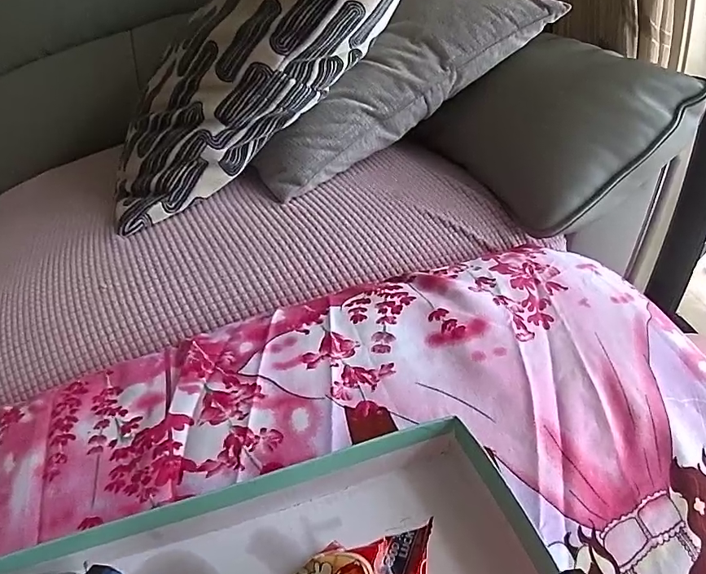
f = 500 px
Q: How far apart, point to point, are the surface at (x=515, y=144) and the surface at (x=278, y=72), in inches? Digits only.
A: 9.9
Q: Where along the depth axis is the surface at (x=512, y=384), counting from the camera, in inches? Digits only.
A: 12.4
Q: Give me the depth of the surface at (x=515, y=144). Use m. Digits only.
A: 0.507
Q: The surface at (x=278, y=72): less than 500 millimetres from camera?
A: Yep.
